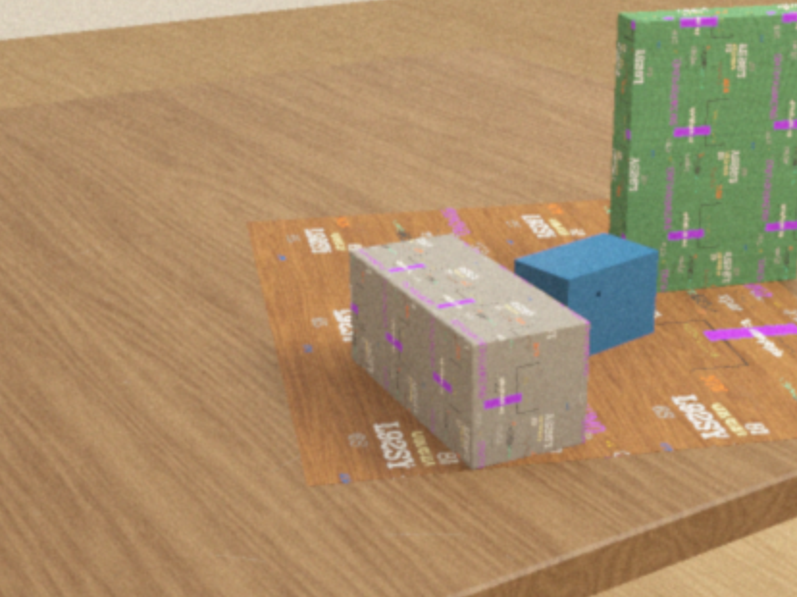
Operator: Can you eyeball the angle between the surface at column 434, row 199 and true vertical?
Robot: roughly 90°
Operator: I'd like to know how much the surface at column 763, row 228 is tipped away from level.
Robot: roughly 90°
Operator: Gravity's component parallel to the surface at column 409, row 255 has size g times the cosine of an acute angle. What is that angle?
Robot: roughly 90°
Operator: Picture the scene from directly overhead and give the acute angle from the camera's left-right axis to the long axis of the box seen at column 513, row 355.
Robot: roughly 65°
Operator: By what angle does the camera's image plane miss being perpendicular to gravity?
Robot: roughly 69°
